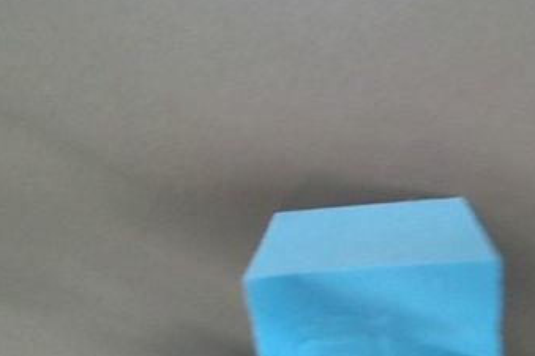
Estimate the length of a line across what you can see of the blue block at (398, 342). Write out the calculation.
Actual size ≈ 5.8 cm
Endpoints: (257, 352), (498, 336)
Apparent size = √((498 - 257)² + (352 - 336)²) = 242 px
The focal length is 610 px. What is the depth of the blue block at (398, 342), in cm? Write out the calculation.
Depth = focal length · actual size / apparent size = 610 · 5.8 / 242 = 14.6 cm
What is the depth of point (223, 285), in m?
0.207
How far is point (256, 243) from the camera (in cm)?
20.3
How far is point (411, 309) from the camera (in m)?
0.145
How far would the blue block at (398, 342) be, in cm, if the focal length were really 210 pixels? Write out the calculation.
Depth = focal length · actual size / apparent size = 210 · 5.8 / 242 = 5.0 cm
